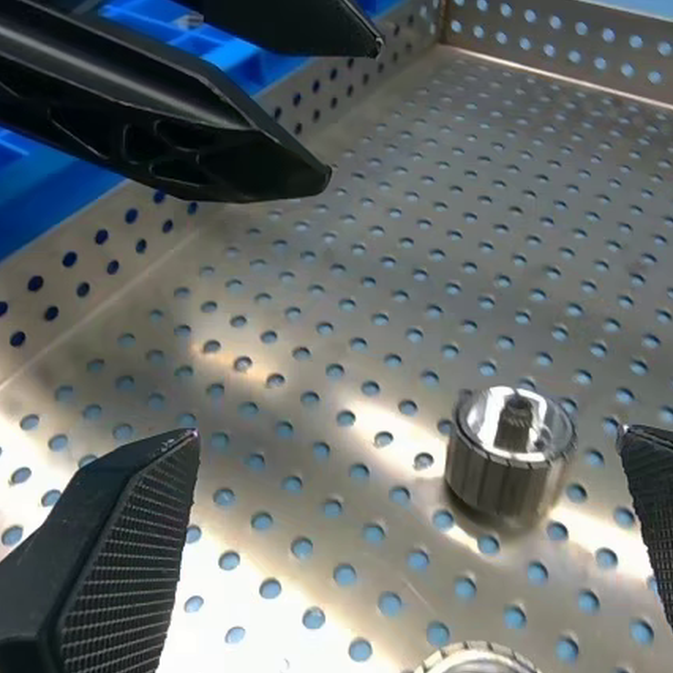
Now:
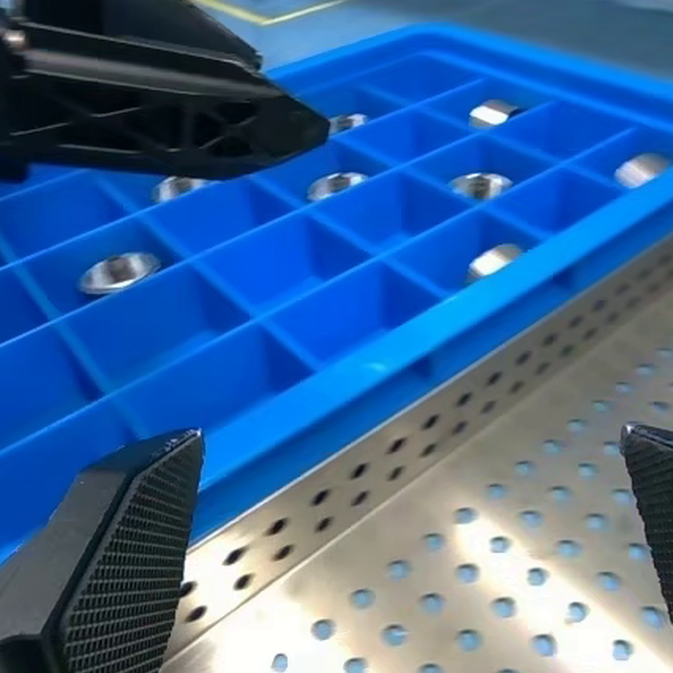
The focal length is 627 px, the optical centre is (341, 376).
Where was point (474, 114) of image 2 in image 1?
out of view
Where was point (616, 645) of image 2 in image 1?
[322, 328]
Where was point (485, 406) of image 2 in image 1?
hidden
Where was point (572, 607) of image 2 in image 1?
[289, 312]
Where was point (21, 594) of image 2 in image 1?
on the gripper
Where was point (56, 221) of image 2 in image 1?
out of view
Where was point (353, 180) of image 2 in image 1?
hidden
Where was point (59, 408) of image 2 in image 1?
out of view
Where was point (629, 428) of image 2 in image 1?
on the gripper
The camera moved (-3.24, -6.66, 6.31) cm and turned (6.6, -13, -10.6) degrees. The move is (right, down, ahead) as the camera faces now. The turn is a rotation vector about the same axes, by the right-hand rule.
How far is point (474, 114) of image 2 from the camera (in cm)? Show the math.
Same point in image 1: out of view, so can't triangulate
Depth ≈ 36.0 cm
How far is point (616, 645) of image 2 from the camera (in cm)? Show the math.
Same point in image 1: (322, 328)
Lens distortion: small
With the camera's turn undone = (322, 328) rotated by (-6.6, 13, 10.6) degrees = (468, 411)
Shift in y = 411 − 645 = -234 px
Pixels from centre = 411 − 376 = 35 px
Depth = (focal length × move down − pixels from centre × move ahead) / shift = (627 × (-6.66) − 35 × 6.31) / (-234) = (-4175.82 − 220.85) / (-234) = -4396.67 / (-234) = 18.8 cm
